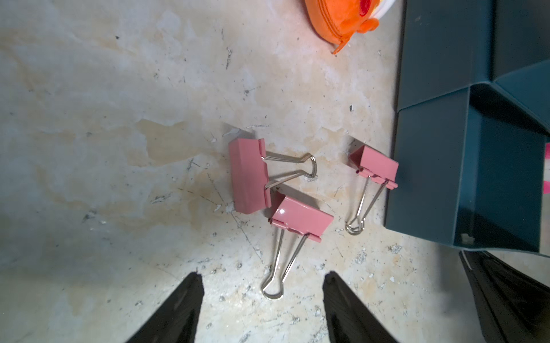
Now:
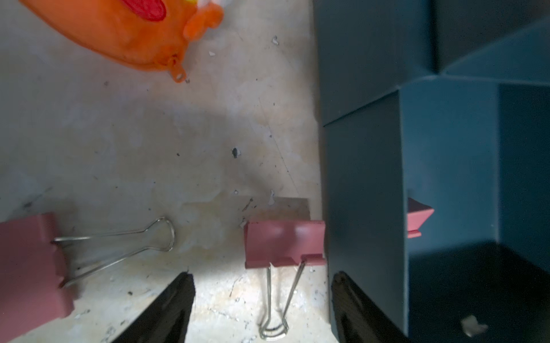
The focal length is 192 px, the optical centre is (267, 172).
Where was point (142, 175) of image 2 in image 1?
[305, 100]
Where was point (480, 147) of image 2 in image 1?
[468, 159]
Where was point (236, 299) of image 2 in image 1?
[337, 200]
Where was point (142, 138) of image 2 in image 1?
[308, 78]
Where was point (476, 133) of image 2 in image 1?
[467, 150]
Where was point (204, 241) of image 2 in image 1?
[328, 154]
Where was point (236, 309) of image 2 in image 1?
[336, 206]
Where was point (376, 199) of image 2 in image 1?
[442, 145]
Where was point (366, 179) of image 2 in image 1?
[435, 136]
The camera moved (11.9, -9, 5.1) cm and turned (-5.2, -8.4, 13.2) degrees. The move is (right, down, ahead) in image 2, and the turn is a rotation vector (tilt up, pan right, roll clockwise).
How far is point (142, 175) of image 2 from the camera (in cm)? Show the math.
Same point in image 1: (305, 100)
Lens distortion: small
Without the rotation = (305, 100) rotated by (5.2, 8.4, -13.2) degrees = (316, 66)
Shift in x = 316 - 142 = 174 px
Pixels from centre = 316 - 267 = 49 px
Depth = (focal length · move right - pixels from centre · move ahead) / shift = (192 · 11.9 - 49 · 5.1) / 174 = (2284.8 - 249.9) / 174 = 2034.9 / 174 = 11.7 cm
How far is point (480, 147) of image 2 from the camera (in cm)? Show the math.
Same point in image 1: (468, 159)
Lens distortion: small
Without the rotation = (468, 159) rotated by (5.2, 8.4, -13.2) degrees = (531, 77)
Shift in y = 77 - 147 = -70 px
Pixels from centre = 77 - 172 = -95 px
Depth = (focal length · move down - pixels from centre · move ahead) / shift = (192 · (-9) - (-95) · 5.1) / (-70) = (-1728 - (-484.5)) / (-70) = -1243.5 / (-70) = 17.8 cm
